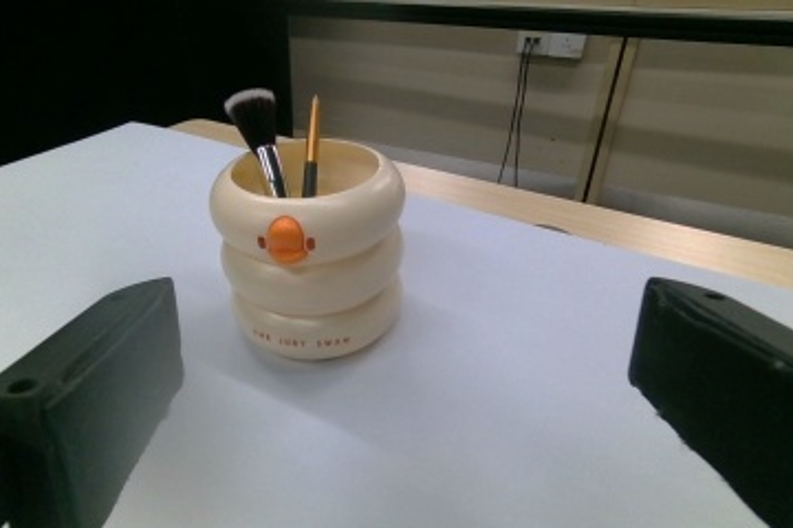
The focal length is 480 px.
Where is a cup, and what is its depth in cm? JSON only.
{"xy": [309, 247], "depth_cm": 21.7}
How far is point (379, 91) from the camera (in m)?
1.595
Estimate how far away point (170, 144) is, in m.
0.564
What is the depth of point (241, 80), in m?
1.228
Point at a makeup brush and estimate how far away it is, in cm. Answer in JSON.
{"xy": [252, 104], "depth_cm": 25.6}
